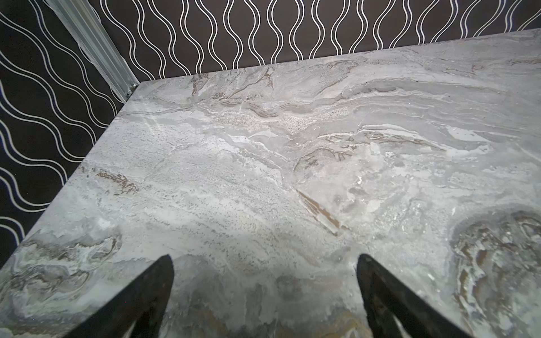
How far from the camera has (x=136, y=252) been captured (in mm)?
166

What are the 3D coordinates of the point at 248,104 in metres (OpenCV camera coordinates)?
(-0.029, -0.081, 0.289)

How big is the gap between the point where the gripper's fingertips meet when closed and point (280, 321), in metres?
0.059

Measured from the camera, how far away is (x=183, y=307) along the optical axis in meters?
0.137

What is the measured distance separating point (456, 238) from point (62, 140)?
491 millimetres

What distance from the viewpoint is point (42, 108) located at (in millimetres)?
271

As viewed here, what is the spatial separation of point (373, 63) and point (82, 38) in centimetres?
51.5

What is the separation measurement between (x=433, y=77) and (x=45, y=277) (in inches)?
19.64

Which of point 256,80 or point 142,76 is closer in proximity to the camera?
point 256,80

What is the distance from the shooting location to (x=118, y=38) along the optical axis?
0.366 meters

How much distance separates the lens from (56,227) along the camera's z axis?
0.624 feet

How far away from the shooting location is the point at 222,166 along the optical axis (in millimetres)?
216

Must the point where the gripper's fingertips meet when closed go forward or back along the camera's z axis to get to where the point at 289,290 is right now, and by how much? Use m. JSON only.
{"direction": "forward", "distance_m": 0.042}

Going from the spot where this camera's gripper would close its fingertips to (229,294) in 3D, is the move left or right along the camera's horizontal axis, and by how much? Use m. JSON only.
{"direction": "left", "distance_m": 0.027}

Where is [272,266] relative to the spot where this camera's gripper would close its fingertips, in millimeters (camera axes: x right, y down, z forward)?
(5, 25, 52)

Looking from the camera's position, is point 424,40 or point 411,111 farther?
point 424,40

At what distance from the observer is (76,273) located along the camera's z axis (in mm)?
160

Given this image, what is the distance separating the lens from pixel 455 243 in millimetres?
143

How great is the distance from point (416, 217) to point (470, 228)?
0.036 m

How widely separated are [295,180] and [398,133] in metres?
0.134

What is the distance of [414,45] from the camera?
0.353 metres

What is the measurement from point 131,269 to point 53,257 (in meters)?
0.082

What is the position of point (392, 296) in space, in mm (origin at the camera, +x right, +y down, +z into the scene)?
(47, 47, 70)

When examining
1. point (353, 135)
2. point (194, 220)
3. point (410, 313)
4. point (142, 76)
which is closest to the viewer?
point (410, 313)

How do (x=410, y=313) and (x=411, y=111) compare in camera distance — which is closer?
(x=410, y=313)

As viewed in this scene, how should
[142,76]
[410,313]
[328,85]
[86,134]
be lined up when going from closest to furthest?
[410,313] → [328,85] → [86,134] → [142,76]

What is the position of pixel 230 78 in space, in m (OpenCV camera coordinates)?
(-0.068, -0.142, 0.349)
